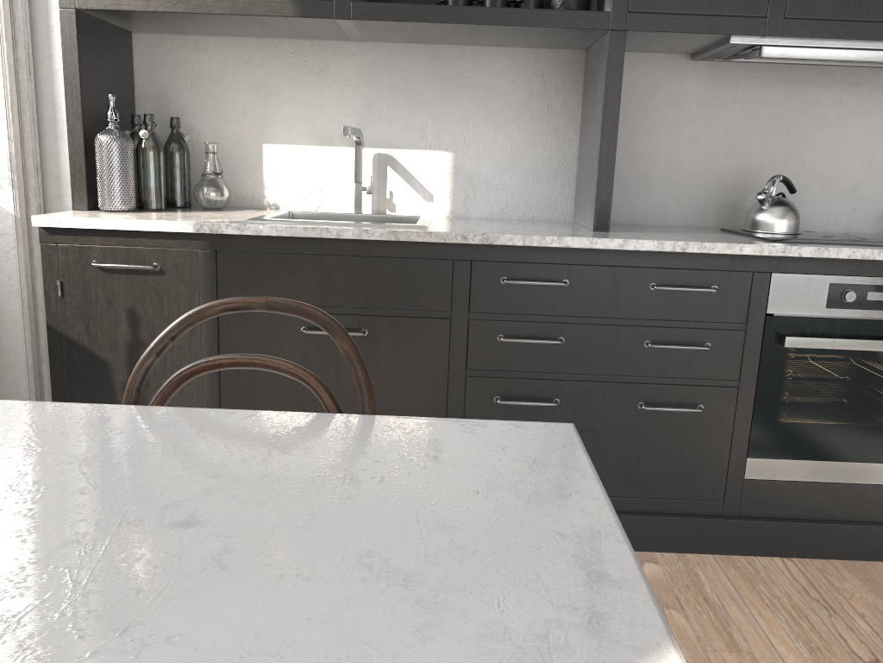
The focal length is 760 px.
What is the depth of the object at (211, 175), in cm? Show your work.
Endpoints: (212, 142), (211, 210)
Real size: about 22.9 cm
Size in pixels = sqrt((212 - 211)^2 + (210 - 142)^2) = 68 px
Distance from the camera = focal length * real size / size in pixels = 760 * 22.9 / 68 = 255.9 cm
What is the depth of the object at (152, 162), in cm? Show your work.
Endpoints: (148, 113), (153, 210)
Real size: about 31.1 cm
Size in pixels = sqrt((153 - 148)^2 + (210 - 113)^2) = 97 px
Distance from the camera = focal length * real size / size in pixels = 760 * 31.1 / 97 = 243.7 cm
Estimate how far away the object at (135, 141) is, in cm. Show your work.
Endpoints: (138, 114), (136, 207)
Real size: about 31.3 cm
Size in pixels = sqrt((138 - 136)^2 + (207 - 114)^2) = 93 px
Distance from the camera = focal length * real size / size in pixels = 760 * 31.3 / 93 = 255.8 cm
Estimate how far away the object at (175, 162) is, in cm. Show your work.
Endpoints: (175, 116), (179, 208)
Real size: about 31.3 cm
Size in pixels = sqrt((179 - 175)^2 + (208 - 116)^2) = 92 px
Distance from the camera = focal length * real size / size in pixels = 760 * 31.3 / 92 = 258.6 cm
